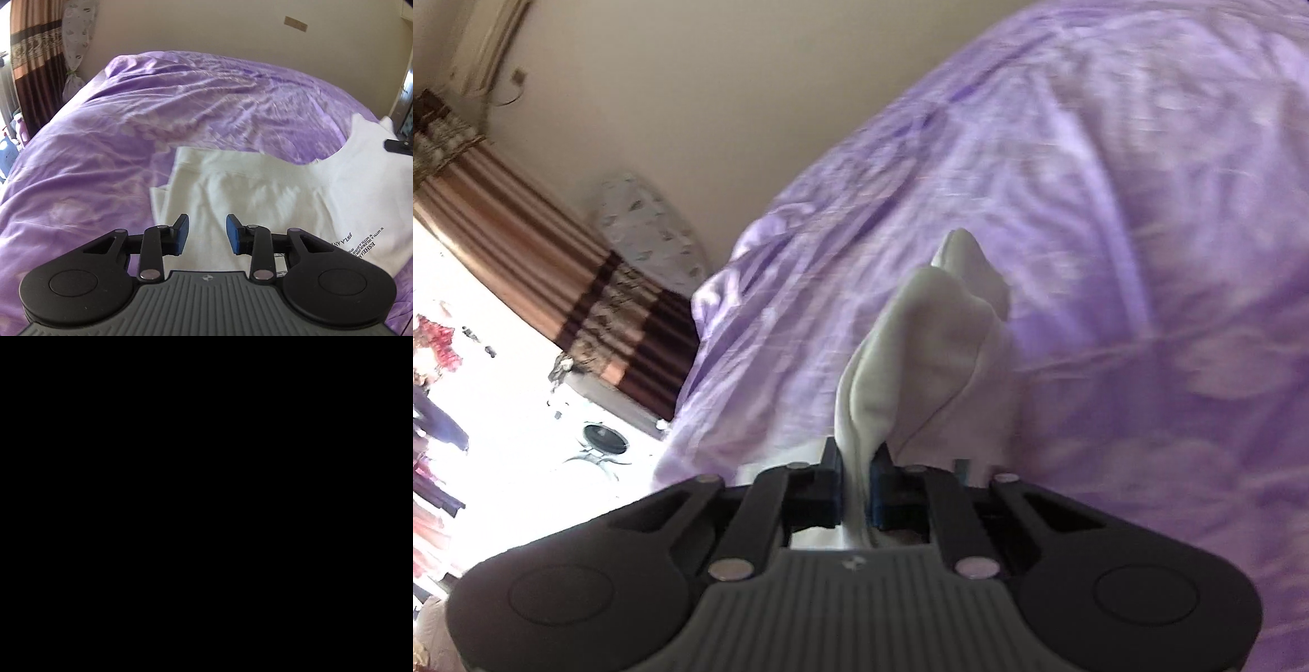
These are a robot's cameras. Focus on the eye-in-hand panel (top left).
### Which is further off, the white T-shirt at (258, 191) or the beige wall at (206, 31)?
beige wall

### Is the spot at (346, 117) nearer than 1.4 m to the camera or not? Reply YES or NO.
YES

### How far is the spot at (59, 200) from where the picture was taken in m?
0.215

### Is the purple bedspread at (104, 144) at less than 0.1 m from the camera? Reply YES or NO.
NO

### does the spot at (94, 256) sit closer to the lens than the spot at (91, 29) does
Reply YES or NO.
YES

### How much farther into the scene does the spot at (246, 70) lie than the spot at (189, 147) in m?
0.467

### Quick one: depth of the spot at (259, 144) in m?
0.404

